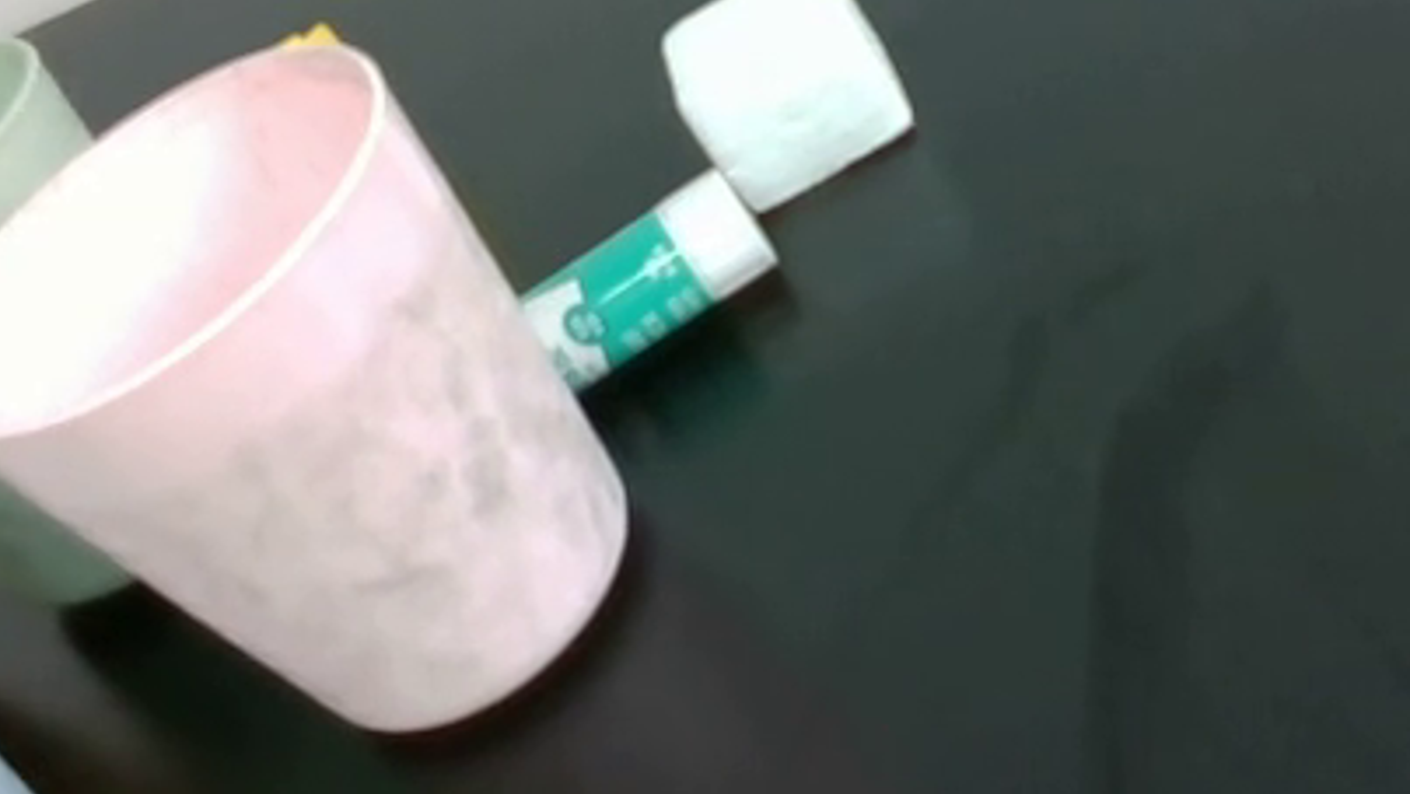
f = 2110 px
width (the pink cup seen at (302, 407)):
6 cm
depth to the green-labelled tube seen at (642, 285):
33 cm
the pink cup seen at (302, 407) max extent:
10 cm
